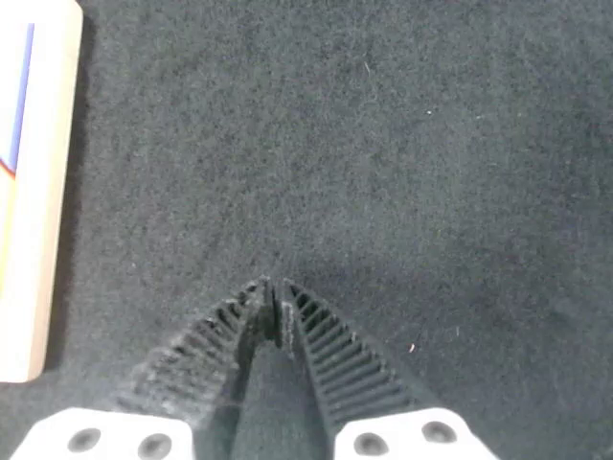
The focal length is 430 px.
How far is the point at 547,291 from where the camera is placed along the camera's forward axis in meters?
0.142

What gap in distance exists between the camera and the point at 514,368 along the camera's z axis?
140 mm

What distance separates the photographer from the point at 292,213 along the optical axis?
142 millimetres

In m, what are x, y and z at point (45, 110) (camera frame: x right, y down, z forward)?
(-0.080, -0.035, 0.137)

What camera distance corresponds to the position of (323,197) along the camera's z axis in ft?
0.468

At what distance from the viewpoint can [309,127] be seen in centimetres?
14.4

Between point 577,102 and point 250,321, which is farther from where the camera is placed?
point 577,102

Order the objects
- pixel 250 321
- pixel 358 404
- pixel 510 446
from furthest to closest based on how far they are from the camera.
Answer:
pixel 510 446 > pixel 250 321 > pixel 358 404

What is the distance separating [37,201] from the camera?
13.4cm

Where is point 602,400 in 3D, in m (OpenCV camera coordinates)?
(0.098, 0.057, 0.140)

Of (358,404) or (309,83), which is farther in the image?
(309,83)

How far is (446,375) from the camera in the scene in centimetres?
14.0

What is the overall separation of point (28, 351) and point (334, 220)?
102 mm

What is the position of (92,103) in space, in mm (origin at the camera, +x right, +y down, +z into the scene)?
(-68, -39, 143)

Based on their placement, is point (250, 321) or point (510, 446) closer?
point (250, 321)

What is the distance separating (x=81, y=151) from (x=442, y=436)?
13.1 centimetres

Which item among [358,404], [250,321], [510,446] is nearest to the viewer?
[358,404]

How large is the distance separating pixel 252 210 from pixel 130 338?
2.21 inches

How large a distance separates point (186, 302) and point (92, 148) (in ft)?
0.193

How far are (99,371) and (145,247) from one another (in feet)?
0.135

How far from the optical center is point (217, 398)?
8.6 cm

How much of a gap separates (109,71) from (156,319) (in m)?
0.083

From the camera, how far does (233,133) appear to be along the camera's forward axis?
0.143 meters
